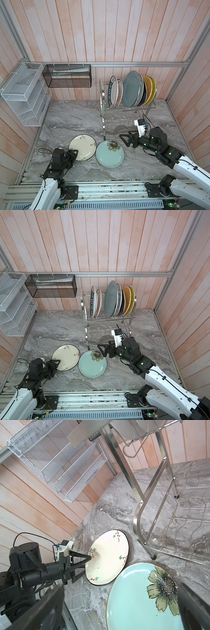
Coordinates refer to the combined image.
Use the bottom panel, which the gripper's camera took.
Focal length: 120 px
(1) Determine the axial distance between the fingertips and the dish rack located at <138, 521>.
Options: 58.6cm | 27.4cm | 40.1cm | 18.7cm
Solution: 18.7cm
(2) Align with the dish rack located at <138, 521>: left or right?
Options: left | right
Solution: right
